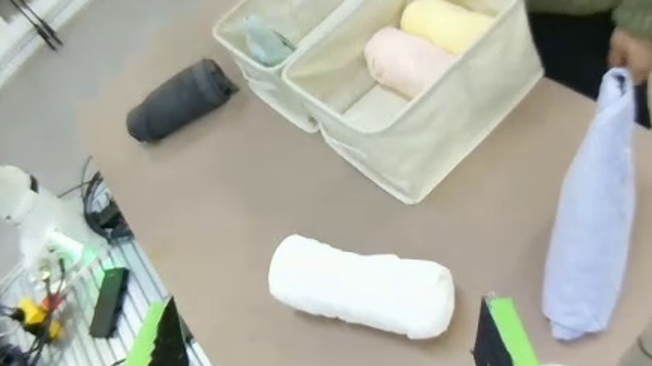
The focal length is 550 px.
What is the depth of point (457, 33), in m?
0.719
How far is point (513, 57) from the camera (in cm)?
65.7
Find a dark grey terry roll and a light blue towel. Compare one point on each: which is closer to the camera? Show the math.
Dark grey terry roll: pixel (195, 90), depth ≈ 94.9 cm
Light blue towel: pixel (585, 267), depth ≈ 48.2 cm
Compare the depths: 48.2 < 94.9
Answer: light blue towel
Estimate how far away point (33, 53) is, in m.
4.083
